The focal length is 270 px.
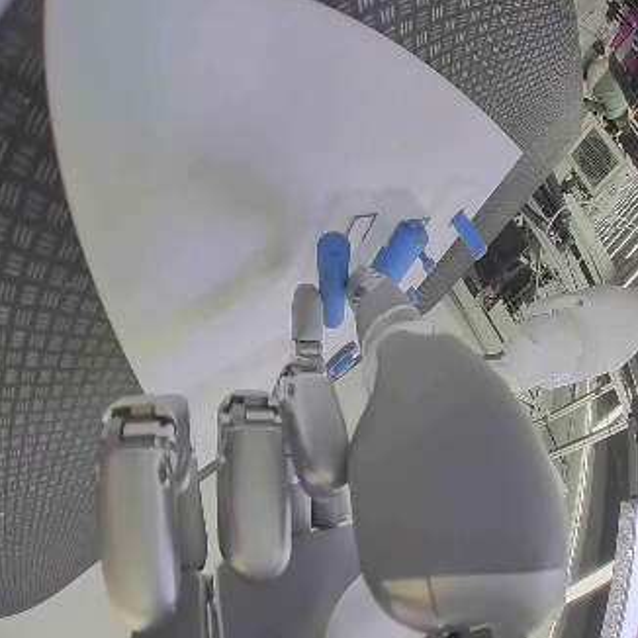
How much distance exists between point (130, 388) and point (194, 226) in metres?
0.09

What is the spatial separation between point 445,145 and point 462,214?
10.3cm

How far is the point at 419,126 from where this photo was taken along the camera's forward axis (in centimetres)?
12.9

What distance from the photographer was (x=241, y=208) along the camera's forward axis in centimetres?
10.3

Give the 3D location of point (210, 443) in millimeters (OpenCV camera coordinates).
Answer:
(-129, 111, 278)

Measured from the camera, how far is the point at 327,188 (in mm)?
126

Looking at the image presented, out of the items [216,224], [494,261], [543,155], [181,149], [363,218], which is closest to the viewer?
[181,149]

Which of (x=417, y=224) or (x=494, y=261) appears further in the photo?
(x=494, y=261)

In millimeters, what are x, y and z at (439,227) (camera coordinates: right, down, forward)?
(125, -81, 258)

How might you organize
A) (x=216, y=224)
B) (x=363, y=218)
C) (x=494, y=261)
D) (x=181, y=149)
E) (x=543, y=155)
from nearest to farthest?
1. (x=181, y=149)
2. (x=216, y=224)
3. (x=363, y=218)
4. (x=543, y=155)
5. (x=494, y=261)

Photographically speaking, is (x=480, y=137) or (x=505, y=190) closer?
(x=480, y=137)

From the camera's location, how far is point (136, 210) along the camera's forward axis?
0.240 feet

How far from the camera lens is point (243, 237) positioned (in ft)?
0.38

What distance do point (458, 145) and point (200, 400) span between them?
24.8cm

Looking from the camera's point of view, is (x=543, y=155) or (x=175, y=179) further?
(x=543, y=155)

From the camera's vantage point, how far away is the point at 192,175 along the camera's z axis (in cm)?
8.0

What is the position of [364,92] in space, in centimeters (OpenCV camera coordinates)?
(1.7, -7.6, 9.6)

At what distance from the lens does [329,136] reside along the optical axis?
0.339 feet

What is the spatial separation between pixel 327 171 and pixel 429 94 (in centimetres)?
6.5

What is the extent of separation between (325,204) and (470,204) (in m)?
0.23

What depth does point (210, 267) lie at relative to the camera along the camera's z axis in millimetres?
113

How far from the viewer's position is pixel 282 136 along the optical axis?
0.09 m

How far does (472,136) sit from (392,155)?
0.09 m
